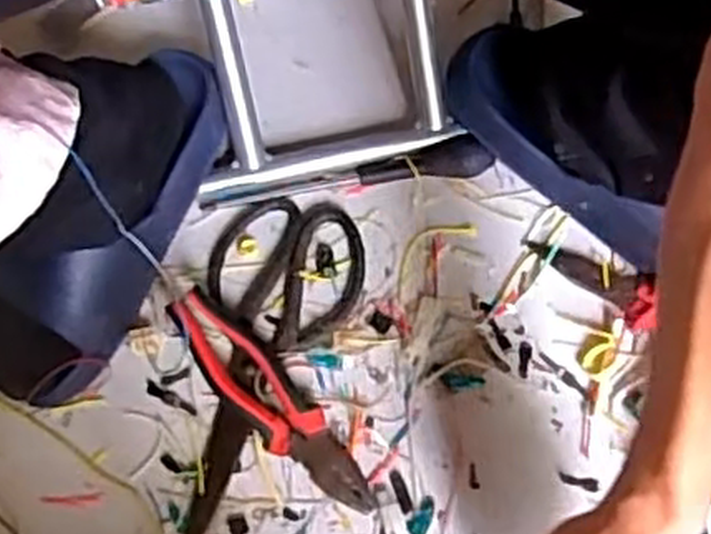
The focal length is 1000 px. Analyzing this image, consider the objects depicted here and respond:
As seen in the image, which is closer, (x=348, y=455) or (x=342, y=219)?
(x=348, y=455)

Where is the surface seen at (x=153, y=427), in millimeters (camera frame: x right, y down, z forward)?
(-142, 113, 702)

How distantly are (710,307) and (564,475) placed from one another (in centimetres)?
32.1

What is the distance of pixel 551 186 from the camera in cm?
73.1

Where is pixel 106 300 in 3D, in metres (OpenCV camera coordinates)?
(-0.173, 0.024, 0.695)

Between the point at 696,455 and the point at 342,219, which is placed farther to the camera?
the point at 342,219

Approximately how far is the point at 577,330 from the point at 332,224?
0.641ft

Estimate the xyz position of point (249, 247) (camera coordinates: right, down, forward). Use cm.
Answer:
(-7.9, -1.4, 74.4)

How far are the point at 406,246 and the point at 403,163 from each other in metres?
0.06

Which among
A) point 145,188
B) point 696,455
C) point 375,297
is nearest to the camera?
point 696,455

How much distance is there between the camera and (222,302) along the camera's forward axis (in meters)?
0.73

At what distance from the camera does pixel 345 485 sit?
669 mm

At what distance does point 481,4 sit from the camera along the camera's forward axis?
81.9 centimetres

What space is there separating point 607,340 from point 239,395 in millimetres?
262

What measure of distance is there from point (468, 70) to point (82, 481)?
15.78 inches

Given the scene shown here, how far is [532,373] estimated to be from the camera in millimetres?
706

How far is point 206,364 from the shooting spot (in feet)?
2.24

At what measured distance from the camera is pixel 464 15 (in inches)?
32.30

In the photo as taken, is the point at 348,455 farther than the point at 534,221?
No

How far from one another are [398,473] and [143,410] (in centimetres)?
18.6

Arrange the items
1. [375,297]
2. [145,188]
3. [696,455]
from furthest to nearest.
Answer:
[375,297] → [145,188] → [696,455]

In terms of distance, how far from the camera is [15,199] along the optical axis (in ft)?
1.48

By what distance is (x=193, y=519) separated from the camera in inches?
26.31
